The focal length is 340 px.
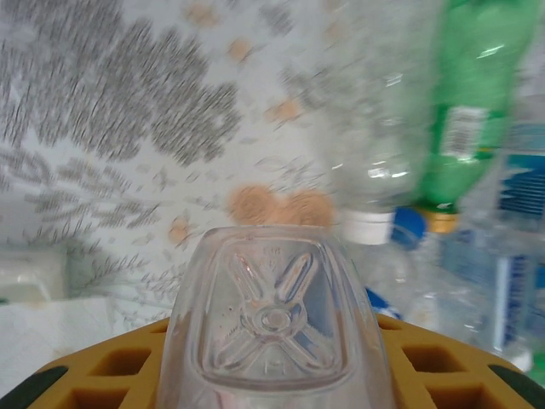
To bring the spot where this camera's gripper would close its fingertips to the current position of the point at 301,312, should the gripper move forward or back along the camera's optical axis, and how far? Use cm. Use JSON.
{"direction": "back", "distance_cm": 2.6}

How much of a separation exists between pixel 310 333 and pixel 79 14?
0.198 metres

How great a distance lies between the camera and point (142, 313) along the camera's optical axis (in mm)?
213

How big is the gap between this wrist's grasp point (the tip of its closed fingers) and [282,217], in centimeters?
14.4

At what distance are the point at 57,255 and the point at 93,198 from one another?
0.118 feet

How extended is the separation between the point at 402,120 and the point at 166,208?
185 mm

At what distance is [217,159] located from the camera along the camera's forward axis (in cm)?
21.3

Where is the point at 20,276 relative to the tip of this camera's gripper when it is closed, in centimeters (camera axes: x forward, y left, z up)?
(5.9, 11.6, 0.2)

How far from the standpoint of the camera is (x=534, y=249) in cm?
25.2

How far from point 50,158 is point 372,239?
19.3cm

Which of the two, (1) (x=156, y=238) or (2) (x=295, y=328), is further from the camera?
(1) (x=156, y=238)

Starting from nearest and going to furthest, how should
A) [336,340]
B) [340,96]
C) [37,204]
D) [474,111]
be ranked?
1. [336,340]
2. [37,204]
3. [474,111]
4. [340,96]

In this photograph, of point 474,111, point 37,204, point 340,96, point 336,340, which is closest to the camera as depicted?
point 336,340

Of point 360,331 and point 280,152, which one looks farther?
point 280,152

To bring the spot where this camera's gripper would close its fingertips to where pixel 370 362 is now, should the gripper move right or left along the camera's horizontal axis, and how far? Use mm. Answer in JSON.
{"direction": "right", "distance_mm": 18}

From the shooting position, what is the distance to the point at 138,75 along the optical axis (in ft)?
0.620

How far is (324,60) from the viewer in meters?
0.226

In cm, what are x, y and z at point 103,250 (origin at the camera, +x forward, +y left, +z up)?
(19.8, 9.8, -2.8)

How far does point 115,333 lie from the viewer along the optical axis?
209 mm

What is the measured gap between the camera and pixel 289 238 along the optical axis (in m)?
0.087

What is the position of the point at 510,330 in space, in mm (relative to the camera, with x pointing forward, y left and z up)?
(258, -188, -98)

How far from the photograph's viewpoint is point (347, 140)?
0.795ft

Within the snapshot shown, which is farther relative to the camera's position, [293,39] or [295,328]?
[293,39]

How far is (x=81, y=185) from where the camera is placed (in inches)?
7.41

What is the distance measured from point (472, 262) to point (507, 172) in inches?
3.52

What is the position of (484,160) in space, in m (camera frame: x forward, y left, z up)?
(0.221, -0.143, 0.029)

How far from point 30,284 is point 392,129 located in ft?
0.808
